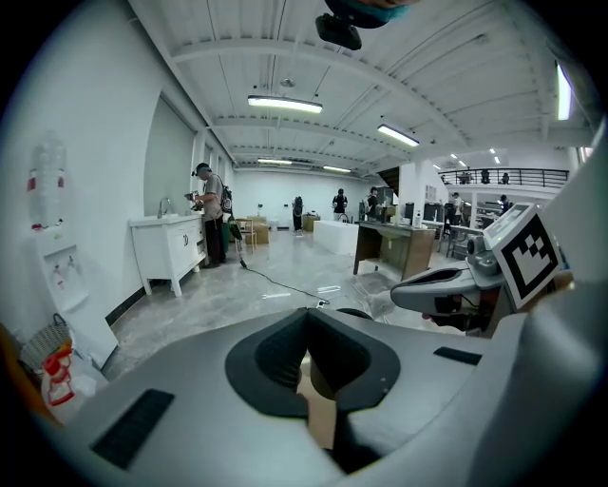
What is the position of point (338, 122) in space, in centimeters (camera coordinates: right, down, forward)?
(78.4, -272.0, 271.6)

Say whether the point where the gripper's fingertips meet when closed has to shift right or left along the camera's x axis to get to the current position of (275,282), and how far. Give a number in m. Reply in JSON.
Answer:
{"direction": "left", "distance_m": 0.377}

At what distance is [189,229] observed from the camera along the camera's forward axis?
4.897 feet

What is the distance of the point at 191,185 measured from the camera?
2.455 m

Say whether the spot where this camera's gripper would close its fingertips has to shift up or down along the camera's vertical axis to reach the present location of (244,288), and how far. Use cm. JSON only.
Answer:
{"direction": "down", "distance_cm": 51.3}

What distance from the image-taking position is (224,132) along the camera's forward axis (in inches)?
119.56

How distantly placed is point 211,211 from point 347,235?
2.486 m

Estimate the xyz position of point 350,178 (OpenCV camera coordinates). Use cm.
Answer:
(192.4, -260.2, 565.5)

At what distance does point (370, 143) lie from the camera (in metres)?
3.326

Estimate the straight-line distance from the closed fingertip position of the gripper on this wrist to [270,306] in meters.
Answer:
1.307

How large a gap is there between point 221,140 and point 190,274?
358.8 centimetres

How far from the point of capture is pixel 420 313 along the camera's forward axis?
106.6 cm

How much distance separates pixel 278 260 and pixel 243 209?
3.661m

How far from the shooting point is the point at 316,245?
12.060 feet

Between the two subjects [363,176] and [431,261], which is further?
[363,176]

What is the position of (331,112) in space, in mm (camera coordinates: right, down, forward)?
(551, -2668, 2392)

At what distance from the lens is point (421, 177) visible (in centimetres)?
350.0

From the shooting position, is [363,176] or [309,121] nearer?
[309,121]

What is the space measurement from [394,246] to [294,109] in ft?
10.505

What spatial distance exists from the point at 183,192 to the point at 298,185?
4001 millimetres

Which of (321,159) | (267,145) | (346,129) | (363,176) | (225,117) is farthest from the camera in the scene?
(363,176)

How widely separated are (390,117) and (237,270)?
13.640ft

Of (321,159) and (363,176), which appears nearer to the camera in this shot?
(321,159)

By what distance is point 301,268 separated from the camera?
2166 millimetres

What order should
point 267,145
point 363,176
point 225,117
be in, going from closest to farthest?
point 225,117
point 267,145
point 363,176

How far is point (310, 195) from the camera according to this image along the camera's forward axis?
5.506 metres

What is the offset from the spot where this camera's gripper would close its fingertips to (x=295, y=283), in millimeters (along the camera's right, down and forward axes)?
(-117, 493, 1588)
